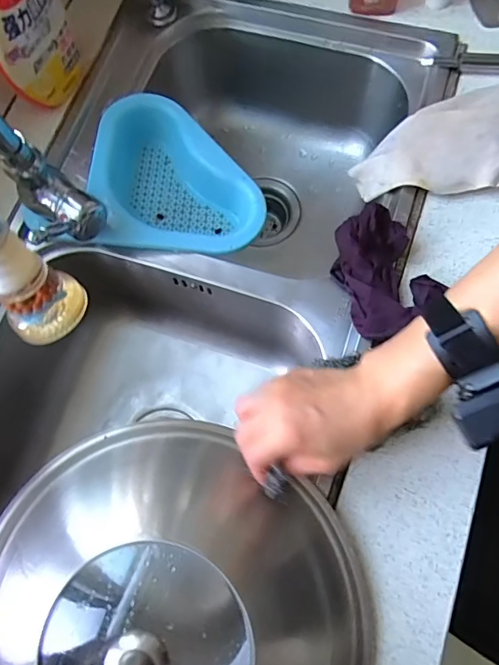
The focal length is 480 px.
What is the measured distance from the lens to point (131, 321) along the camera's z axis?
25.41 inches

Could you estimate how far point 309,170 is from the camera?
2.334 feet

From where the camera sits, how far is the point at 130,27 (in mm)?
659

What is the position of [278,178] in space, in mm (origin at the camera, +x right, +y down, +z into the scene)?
(44, -231, 718)

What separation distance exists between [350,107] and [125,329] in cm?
41.4

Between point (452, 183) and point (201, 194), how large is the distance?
0.279m

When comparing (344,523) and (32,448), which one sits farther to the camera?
(32,448)

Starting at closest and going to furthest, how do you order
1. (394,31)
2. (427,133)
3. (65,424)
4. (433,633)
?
(433,633), (427,133), (394,31), (65,424)

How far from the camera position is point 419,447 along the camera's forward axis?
1.404ft

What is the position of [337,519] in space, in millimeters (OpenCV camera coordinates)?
(74, 157, 402)

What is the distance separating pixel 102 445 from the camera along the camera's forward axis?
0.429 meters

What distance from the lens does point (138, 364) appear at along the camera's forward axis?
660mm

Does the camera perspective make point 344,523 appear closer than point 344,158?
Yes

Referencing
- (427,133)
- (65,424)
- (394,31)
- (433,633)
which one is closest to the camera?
(433,633)

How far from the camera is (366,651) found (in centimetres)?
38.9

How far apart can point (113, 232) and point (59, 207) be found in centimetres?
5.9

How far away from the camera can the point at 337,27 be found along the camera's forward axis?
0.574 m

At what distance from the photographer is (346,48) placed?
57.7 cm

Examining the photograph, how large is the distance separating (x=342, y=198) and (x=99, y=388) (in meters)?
0.437

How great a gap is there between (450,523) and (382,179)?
344 millimetres

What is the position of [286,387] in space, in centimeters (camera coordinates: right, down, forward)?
(2.8, 4.2, 36.6)

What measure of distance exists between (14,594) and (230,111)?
25.60 inches

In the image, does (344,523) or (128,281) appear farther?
(128,281)
